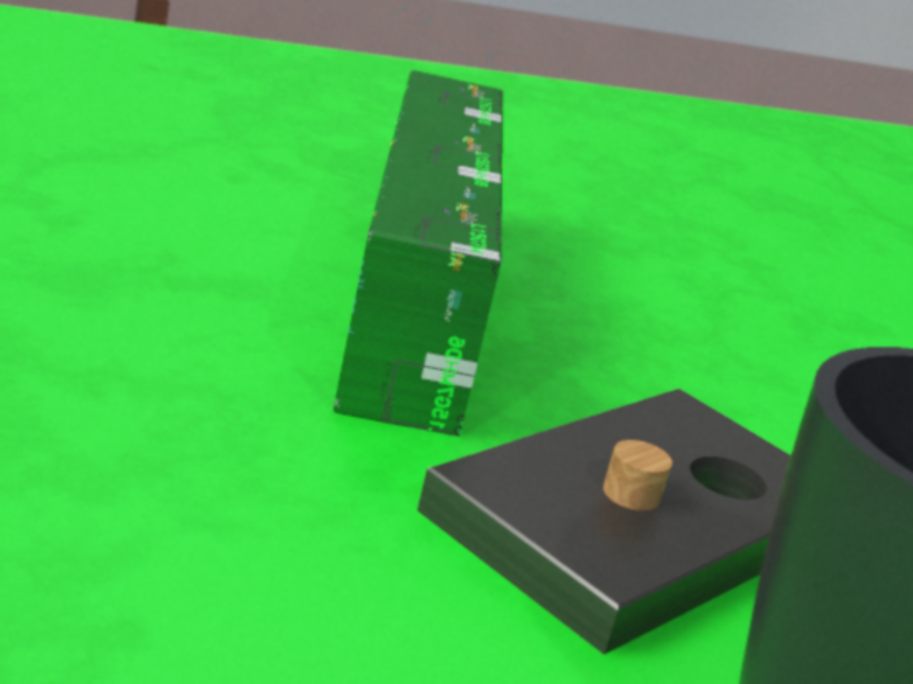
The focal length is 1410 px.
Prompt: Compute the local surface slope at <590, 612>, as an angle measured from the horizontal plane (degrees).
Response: 90°

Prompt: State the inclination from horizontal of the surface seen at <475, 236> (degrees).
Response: 0°

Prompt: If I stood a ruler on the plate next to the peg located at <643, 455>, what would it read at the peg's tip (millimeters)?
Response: 9 mm

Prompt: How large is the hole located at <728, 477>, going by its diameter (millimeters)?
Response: 17 mm

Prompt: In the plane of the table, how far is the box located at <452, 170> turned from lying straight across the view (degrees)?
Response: 88°

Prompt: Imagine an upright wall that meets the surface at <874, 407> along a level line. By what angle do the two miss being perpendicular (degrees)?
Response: 87°

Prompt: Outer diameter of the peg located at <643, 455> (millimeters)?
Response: 12 mm

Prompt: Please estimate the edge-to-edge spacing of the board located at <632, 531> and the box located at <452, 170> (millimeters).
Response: 17 mm

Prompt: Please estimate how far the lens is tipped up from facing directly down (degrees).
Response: 65°

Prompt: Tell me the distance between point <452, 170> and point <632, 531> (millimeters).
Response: 106 mm

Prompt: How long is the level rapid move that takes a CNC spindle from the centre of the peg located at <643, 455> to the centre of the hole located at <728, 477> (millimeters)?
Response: 26 mm

